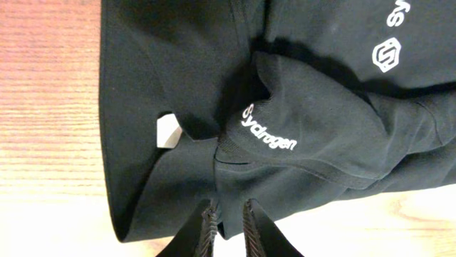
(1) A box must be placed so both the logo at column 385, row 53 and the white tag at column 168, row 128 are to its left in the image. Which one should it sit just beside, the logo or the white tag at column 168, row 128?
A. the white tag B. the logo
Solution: B
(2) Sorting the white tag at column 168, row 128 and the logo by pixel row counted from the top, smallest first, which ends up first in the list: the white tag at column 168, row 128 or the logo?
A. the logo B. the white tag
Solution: A
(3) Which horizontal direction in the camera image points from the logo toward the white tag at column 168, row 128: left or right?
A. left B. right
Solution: A
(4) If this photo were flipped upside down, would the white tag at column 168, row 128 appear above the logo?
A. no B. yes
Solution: B
